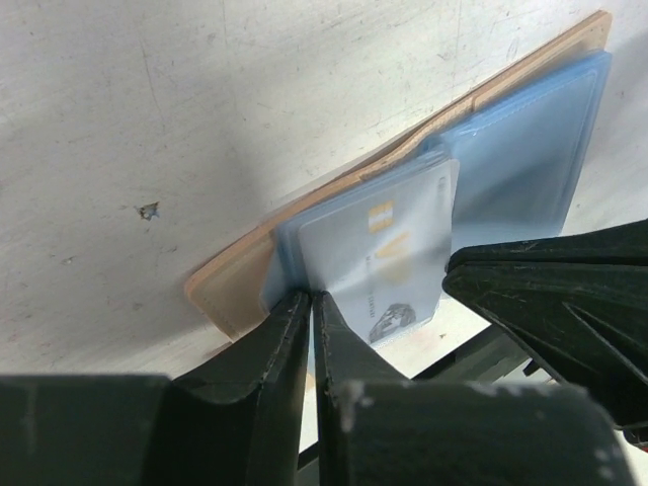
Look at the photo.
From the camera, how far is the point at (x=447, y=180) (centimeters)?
14.3 cm
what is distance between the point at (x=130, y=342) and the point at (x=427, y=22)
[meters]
0.117 m
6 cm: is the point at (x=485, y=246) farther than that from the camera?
Yep
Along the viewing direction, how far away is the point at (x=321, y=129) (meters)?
0.110 m
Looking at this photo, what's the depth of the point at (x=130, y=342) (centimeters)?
12.5 cm
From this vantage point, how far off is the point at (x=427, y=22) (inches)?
4.2 in
